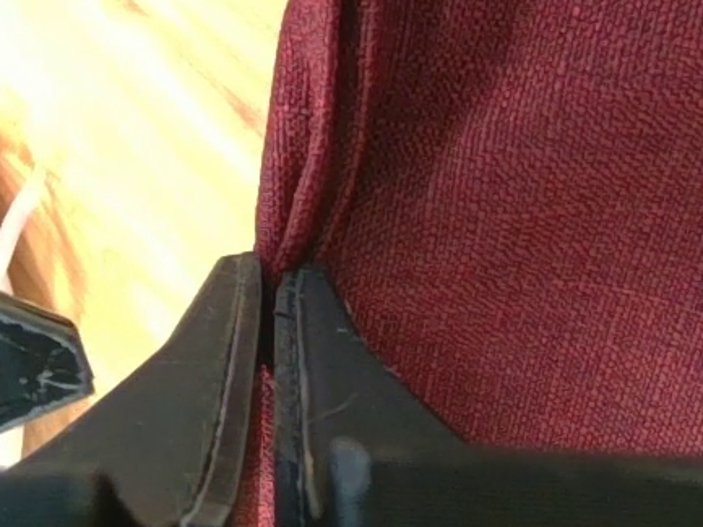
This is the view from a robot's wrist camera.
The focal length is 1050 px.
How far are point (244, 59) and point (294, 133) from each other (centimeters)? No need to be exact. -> 10
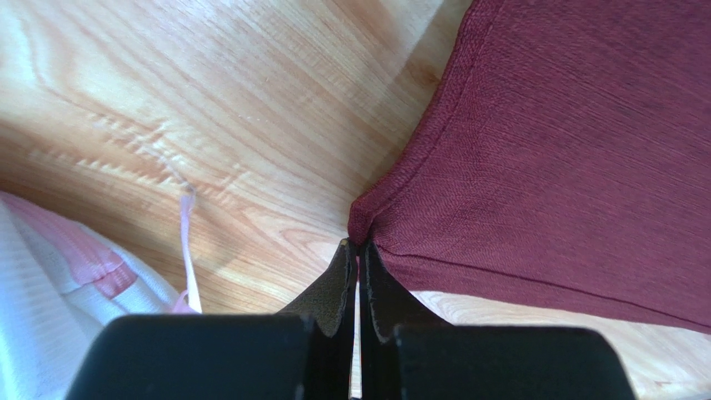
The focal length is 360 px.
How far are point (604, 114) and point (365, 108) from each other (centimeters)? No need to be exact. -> 8
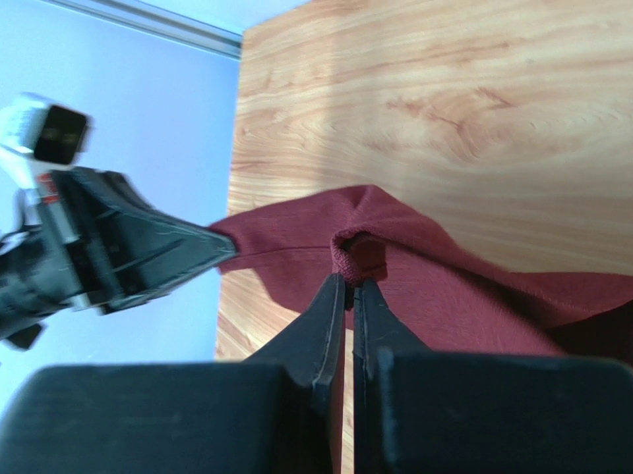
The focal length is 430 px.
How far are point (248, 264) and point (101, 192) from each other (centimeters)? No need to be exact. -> 11
